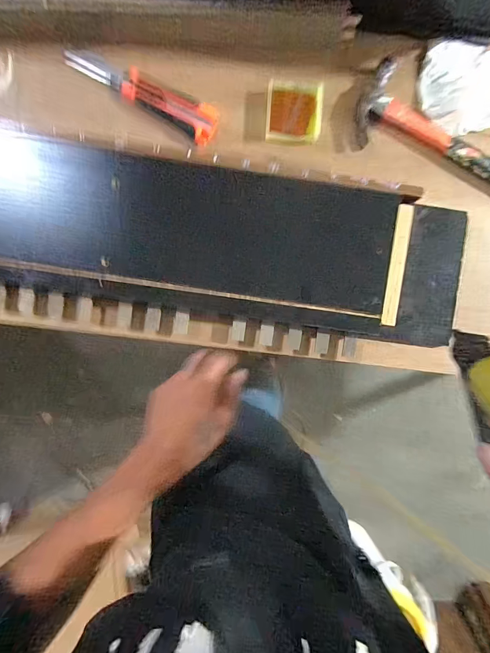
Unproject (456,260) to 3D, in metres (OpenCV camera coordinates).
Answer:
(0.275, -0.086, 0.456)

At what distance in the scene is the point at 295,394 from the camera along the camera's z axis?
56.62 inches

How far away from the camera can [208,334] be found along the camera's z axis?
46.6 cm

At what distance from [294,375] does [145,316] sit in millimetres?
1031

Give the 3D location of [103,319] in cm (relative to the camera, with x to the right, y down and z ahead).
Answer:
(-18.6, -1.0, 46.1)

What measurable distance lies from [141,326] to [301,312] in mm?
209

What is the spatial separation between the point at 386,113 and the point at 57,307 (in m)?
0.488

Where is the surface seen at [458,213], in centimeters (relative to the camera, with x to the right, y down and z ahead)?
(27.6, -14.6, 45.3)

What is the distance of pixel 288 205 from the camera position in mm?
436

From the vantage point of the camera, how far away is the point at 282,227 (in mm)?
444

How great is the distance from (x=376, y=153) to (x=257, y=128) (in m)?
0.160

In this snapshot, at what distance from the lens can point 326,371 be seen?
143.9cm

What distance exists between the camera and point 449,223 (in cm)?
44.7

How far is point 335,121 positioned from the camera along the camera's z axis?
1.509ft

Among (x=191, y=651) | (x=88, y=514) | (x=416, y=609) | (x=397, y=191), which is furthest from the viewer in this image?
(x=416, y=609)

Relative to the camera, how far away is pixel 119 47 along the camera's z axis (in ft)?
1.448

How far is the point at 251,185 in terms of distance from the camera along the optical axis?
433 mm

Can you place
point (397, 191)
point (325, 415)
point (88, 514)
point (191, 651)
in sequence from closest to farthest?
point (191, 651) → point (88, 514) → point (397, 191) → point (325, 415)

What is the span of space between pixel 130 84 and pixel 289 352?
39.9 cm

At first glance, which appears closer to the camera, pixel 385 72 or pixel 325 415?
pixel 385 72

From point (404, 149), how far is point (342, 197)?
114 mm

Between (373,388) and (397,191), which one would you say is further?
(373,388)
